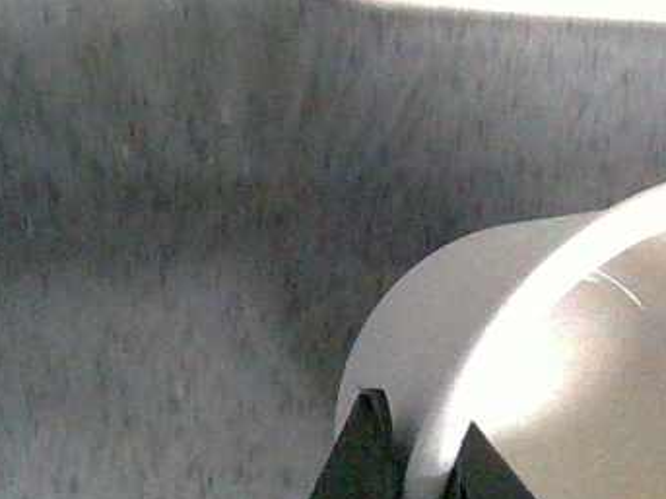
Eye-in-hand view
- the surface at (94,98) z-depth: 20.5 cm.
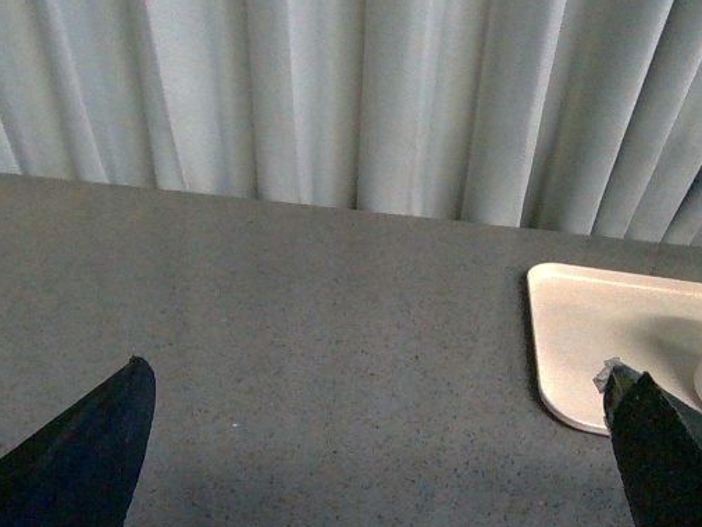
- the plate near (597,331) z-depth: 51.2 cm.
